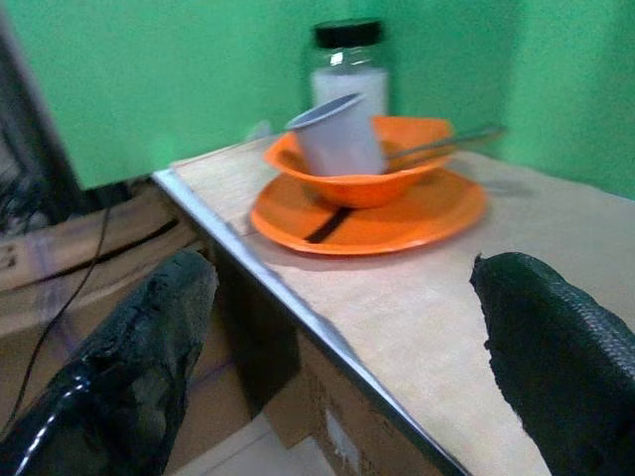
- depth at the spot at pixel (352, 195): 15 inches
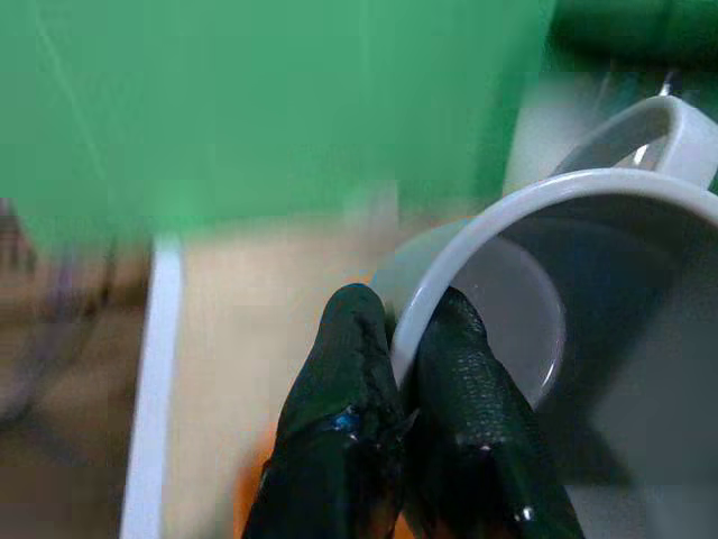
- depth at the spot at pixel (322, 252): 12 inches
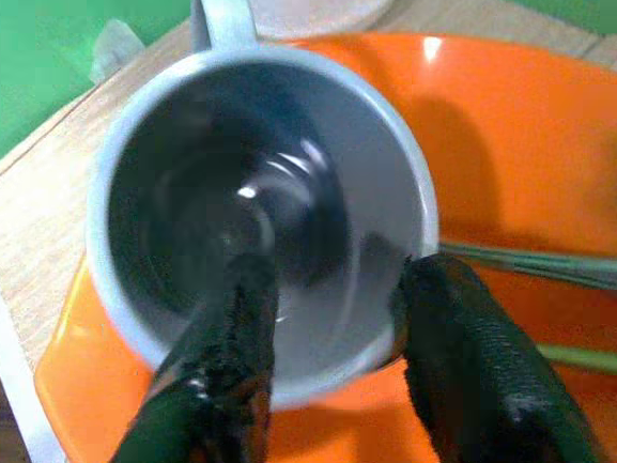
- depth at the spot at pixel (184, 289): 6 inches
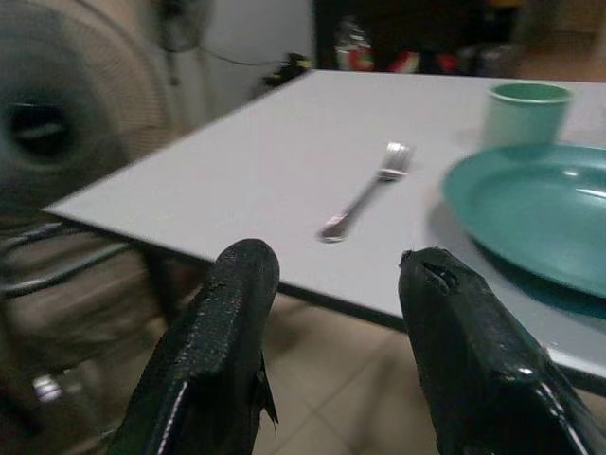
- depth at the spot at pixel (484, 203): 14 inches
